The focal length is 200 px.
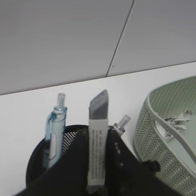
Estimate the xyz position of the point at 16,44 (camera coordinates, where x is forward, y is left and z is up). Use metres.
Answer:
(0.255, 0.105, 0.068)

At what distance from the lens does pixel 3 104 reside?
11.41 inches

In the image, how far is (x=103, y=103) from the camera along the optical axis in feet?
0.336

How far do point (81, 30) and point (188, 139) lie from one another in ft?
0.788

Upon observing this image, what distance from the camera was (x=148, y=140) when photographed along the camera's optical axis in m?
0.247

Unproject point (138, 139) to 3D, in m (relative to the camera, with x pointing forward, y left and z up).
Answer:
(0.276, -0.054, -0.055)

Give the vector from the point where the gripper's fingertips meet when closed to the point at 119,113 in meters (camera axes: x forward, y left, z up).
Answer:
(0.213, -0.036, 0.005)

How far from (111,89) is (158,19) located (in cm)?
14.9

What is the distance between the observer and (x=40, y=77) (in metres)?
0.313

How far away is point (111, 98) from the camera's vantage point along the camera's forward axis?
1.166ft

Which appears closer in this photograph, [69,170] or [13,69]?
[69,170]

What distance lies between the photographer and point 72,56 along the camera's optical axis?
31.8 centimetres

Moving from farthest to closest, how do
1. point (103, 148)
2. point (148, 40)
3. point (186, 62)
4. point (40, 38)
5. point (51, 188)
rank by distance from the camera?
point (186, 62)
point (148, 40)
point (40, 38)
point (103, 148)
point (51, 188)

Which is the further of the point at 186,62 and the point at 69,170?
the point at 186,62

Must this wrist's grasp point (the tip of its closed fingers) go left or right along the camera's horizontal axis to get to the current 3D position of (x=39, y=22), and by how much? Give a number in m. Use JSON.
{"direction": "left", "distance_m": 0.073}

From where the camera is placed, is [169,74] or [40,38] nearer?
[40,38]

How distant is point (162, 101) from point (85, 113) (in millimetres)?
117

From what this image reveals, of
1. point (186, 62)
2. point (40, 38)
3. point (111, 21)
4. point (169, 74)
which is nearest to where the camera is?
point (40, 38)

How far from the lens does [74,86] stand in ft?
1.161

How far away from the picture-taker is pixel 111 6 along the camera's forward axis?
28.5cm

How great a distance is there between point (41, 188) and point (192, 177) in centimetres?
18.0

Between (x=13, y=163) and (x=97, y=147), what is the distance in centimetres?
17.0

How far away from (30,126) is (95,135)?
19.4cm

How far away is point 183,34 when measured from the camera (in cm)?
42.6

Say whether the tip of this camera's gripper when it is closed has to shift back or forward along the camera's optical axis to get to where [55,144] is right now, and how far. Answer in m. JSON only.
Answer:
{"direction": "forward", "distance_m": 0.028}

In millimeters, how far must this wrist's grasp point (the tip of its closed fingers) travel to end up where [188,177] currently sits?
131

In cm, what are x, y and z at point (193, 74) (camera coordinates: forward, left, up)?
(48.7, -22.7, 5.7)
